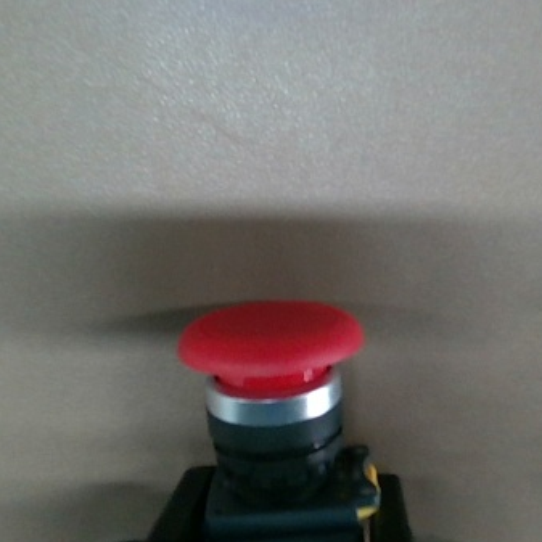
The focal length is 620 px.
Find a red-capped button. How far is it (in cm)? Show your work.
Position in the image: (277, 346)
Edge pixels: (179, 347), (361, 347)
Size in the image = 361 - 179 = 182 px
Actual size ≈ 3.7 cm
Depth = focal length × actual size / size in the image = 620 × 3.7 / 182 = 12.6 cm
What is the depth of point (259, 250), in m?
0.15
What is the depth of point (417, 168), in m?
0.15
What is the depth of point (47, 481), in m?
0.15
